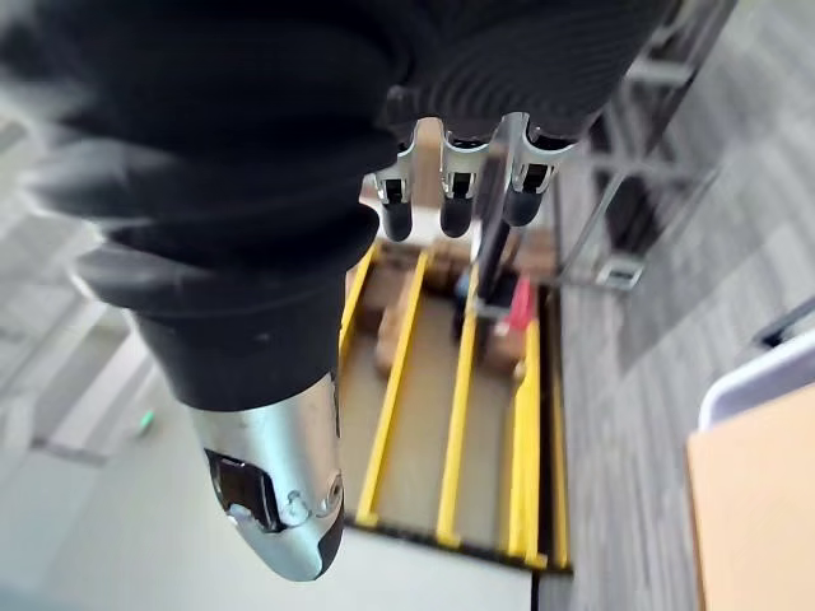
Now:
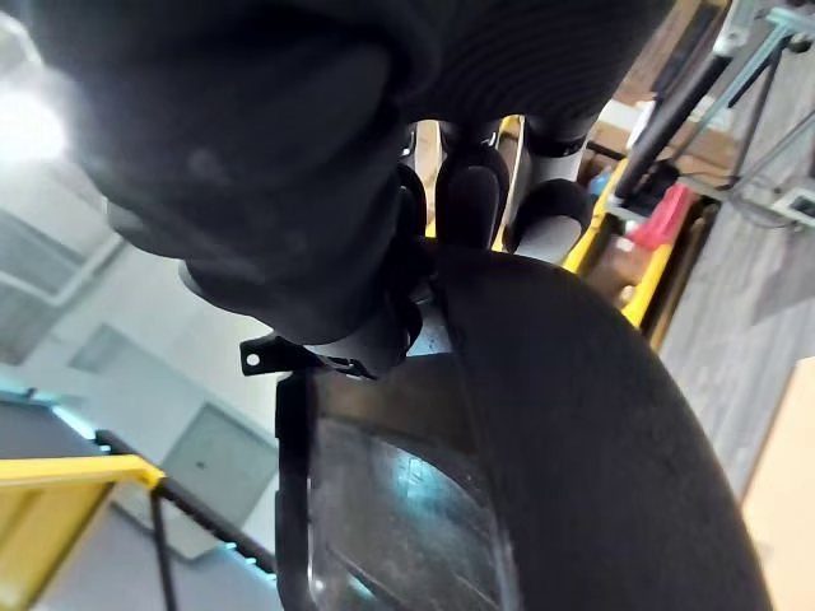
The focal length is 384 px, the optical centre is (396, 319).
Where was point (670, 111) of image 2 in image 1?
[495, 231]
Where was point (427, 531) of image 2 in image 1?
out of view
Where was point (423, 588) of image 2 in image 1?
out of view
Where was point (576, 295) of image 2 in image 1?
moved
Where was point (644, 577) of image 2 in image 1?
out of view
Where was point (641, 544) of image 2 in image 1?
out of view
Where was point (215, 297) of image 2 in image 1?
on the gripper
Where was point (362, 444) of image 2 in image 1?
out of view
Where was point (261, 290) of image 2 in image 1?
on the gripper
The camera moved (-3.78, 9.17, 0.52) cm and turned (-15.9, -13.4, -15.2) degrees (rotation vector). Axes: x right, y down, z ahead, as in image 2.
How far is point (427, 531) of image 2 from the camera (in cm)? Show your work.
Same point in image 1: out of view, so can't triangulate
Depth ≈ 10.4 cm
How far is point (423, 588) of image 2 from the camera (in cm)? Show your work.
Same point in image 1: out of view, so can't triangulate
Depth ≈ 11.4 cm
